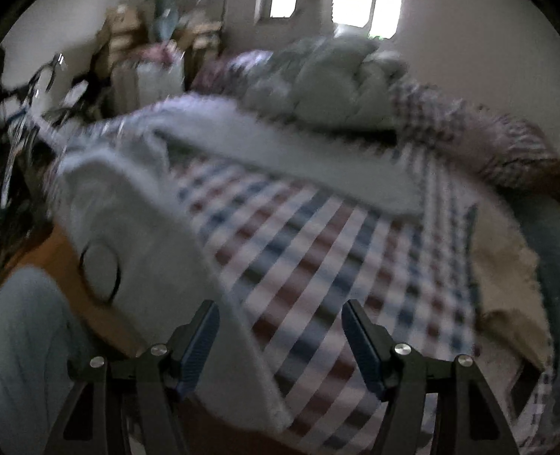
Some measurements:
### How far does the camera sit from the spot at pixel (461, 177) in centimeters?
65 centimeters

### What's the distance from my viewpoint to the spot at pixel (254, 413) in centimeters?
18 centimeters

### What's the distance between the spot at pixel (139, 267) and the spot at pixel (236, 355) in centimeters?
20 centimeters

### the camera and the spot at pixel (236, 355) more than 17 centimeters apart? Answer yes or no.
yes

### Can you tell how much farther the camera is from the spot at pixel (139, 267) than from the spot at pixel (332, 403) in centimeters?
12 centimeters

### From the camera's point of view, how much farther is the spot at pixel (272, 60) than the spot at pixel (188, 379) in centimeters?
73 centimeters

